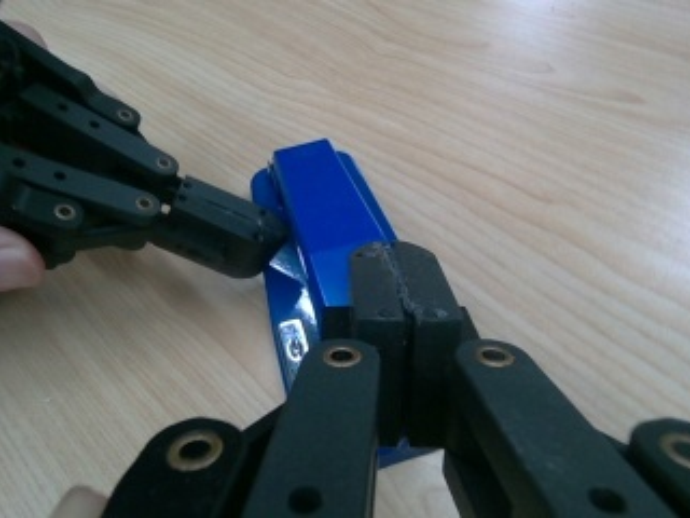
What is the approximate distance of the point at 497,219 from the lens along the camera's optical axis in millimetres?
199

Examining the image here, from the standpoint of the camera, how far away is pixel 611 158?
217 mm

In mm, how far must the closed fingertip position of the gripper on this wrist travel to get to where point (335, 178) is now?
70

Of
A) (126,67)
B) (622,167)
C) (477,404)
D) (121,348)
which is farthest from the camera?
(126,67)

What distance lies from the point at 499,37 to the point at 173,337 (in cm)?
25.8

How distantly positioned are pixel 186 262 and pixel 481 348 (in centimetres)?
15.2

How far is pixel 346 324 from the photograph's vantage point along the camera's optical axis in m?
0.088

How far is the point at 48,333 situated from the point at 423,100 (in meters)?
0.208

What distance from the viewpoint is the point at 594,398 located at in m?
0.150

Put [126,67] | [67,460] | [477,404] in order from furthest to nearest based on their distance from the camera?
[126,67]
[67,460]
[477,404]

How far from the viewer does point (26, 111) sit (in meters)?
0.144

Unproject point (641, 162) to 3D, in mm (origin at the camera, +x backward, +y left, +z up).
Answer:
(-214, -137, 44)

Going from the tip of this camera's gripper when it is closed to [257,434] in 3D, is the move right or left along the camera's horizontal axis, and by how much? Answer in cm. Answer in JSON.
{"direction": "left", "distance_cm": 2.2}

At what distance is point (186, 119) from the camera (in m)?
0.258

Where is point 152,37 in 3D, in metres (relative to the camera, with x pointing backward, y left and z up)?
(-0.318, 0.131, 0.150)

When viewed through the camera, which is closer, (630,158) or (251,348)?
(251,348)

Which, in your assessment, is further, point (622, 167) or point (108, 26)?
point (108, 26)

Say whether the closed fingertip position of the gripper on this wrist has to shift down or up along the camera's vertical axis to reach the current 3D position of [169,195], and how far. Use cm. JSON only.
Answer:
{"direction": "up", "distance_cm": 2.8}

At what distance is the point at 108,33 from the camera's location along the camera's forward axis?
32.6 cm

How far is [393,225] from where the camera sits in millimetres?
201

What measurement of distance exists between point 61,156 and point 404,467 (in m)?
0.148

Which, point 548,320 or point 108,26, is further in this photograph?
point 108,26

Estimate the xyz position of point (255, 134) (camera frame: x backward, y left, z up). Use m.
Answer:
(-0.246, 0.047, 0.065)

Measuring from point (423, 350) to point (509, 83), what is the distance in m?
0.228

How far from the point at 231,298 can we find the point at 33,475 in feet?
0.275

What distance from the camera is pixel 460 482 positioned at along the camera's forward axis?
0.071 meters

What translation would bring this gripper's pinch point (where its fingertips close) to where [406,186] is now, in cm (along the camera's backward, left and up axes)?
(-10.2, -1.8, 4.0)
